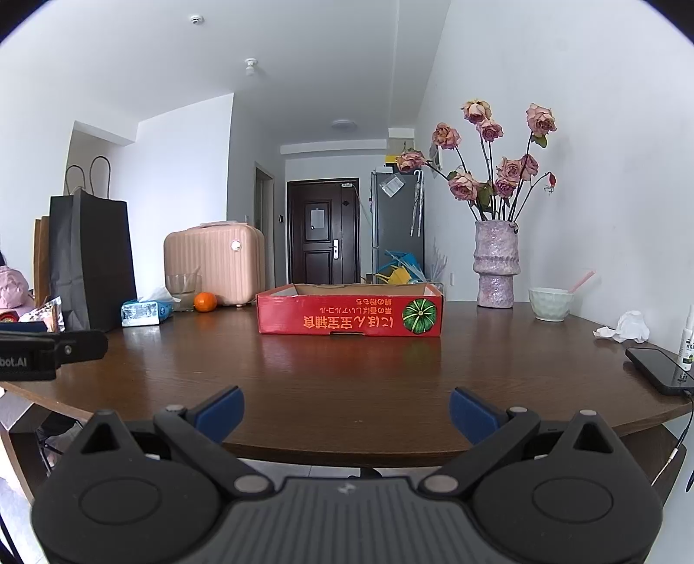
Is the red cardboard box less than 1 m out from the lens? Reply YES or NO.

YES

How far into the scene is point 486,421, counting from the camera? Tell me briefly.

I'd estimate 0.10 m.

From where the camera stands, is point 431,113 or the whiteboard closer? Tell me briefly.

This image doesn't seem to have a whiteboard in it.

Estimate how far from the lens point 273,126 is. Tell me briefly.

Point 273,126 sits about 3.74 m away.

